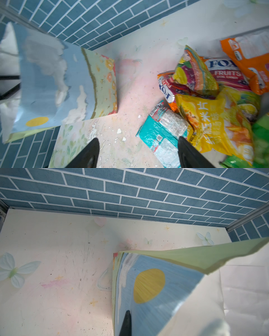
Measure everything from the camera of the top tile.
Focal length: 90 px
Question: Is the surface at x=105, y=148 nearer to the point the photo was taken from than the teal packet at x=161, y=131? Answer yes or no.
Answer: No.

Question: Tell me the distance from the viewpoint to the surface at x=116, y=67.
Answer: 48 centimeters.

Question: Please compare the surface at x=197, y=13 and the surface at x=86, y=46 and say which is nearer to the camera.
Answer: The surface at x=197, y=13.

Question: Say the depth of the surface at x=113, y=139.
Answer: 36 centimeters.

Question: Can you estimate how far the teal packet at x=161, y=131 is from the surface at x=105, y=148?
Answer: 25 centimeters.

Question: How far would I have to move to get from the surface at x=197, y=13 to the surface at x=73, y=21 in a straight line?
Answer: 59 centimeters.

